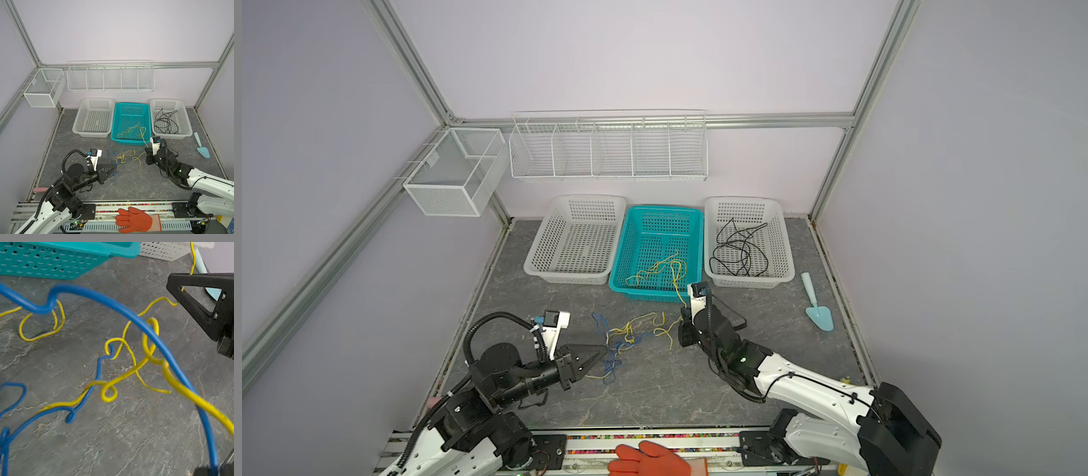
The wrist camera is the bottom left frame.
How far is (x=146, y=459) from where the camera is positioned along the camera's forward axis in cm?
35.1

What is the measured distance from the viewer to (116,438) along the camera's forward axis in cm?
34.5

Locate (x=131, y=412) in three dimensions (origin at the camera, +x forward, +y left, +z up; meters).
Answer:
(0.371, -0.023, -0.066)

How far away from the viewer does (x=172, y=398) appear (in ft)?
1.376

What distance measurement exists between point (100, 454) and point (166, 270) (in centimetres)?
39.8

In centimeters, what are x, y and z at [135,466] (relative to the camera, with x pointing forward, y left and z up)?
(34.1, -2.6, -11.9)

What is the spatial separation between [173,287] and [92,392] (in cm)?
15.9

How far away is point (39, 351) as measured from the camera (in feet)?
1.131

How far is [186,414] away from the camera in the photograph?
1.386 ft

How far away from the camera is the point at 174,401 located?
42.0 cm

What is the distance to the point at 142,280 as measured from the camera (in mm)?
510

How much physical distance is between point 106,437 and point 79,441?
31 mm

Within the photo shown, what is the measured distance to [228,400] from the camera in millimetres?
499

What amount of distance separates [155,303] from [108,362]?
0.167m

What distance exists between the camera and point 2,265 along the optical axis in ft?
1.094

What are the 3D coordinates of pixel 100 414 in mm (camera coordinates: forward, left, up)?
(348, 15, -61)
